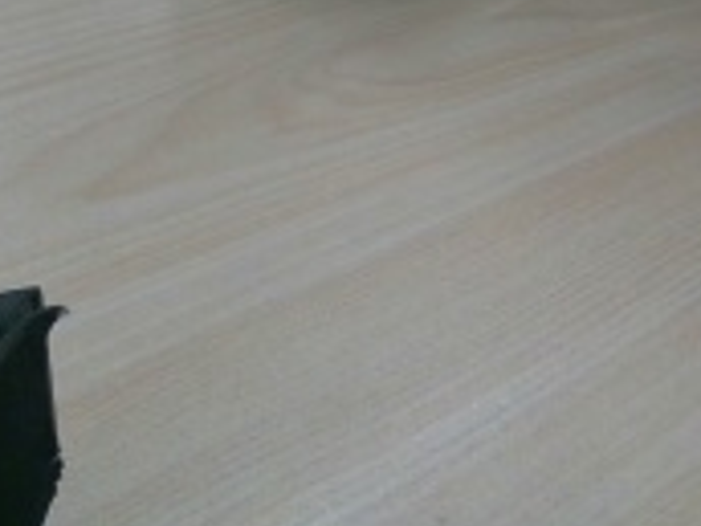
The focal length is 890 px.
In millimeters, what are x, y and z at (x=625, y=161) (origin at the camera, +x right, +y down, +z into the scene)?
(74, -27, 242)

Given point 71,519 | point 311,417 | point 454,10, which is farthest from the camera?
point 454,10

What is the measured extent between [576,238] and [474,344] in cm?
4.7

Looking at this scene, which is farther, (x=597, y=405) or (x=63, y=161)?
(x=63, y=161)

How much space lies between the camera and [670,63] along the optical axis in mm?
285

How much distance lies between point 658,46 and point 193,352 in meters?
0.195

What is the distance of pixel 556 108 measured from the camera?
0.258 meters

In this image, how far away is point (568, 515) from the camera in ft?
0.519

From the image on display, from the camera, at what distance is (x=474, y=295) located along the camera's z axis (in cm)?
19.8

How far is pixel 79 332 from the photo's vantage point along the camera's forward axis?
0.178 metres

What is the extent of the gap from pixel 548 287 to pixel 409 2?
0.135 m

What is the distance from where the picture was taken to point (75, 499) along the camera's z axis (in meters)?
0.151

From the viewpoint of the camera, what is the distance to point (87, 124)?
231mm

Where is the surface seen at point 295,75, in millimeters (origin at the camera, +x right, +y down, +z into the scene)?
(-16, -54, 258)

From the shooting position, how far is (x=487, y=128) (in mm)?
247

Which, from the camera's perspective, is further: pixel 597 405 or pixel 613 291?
pixel 613 291

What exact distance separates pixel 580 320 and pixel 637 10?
0.526 ft

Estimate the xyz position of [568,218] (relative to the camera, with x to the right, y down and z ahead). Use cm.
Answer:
(5.4, -1.1, 22.1)

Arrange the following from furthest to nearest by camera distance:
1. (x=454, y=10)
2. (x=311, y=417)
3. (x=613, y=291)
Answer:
(x=454, y=10), (x=613, y=291), (x=311, y=417)

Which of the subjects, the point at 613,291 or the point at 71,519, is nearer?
the point at 71,519

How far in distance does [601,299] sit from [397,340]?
0.164ft

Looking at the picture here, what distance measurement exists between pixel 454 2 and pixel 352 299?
0.491 ft

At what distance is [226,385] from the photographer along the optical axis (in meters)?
0.172
